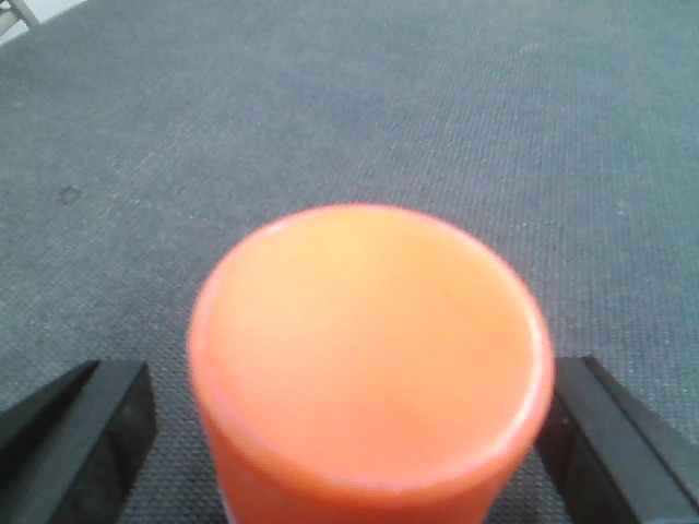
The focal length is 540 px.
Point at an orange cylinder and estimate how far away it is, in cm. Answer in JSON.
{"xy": [372, 359], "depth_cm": 7.1}
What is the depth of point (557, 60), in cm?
26.6
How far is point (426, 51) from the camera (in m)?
0.26
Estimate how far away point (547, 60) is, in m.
0.27
